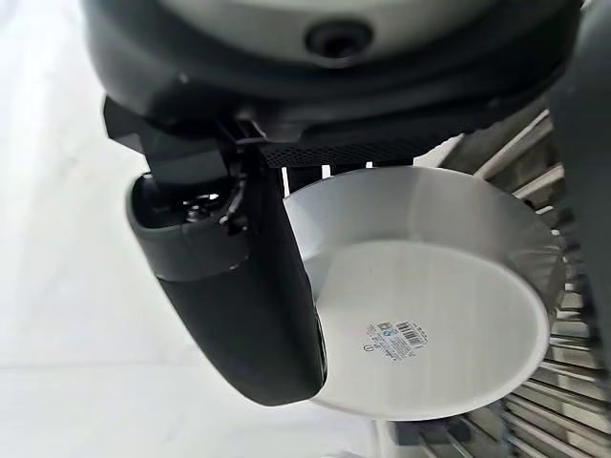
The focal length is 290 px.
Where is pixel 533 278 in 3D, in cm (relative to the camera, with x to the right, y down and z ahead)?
(8.4, 1.4, 10.6)

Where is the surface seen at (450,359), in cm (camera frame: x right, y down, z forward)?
(6.6, 5.5, 13.3)

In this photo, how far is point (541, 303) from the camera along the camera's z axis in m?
0.108

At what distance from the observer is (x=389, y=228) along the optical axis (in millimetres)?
101

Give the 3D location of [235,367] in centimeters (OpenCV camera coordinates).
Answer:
(-1.9, 3.5, 7.9)

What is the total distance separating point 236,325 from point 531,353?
4.93 inches

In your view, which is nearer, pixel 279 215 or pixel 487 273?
pixel 279 215

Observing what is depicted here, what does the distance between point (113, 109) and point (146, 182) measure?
1.4cm

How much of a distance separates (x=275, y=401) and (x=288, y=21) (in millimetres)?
95

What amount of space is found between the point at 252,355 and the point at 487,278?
3.38 inches

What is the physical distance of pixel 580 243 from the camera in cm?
11.1

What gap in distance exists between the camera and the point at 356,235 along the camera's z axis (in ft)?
0.339

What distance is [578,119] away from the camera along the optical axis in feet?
0.336

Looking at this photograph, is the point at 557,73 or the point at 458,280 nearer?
the point at 557,73

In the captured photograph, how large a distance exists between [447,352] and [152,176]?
0.443 ft

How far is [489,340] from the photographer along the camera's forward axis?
12.1 centimetres

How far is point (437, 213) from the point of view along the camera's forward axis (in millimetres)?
104

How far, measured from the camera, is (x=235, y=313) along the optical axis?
2.69 inches

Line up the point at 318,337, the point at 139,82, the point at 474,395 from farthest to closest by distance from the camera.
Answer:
the point at 474,395, the point at 318,337, the point at 139,82

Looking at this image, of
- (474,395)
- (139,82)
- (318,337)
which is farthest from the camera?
(474,395)

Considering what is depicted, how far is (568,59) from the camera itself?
0.162ft

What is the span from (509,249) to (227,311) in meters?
0.100

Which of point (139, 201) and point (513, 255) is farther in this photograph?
point (513, 255)
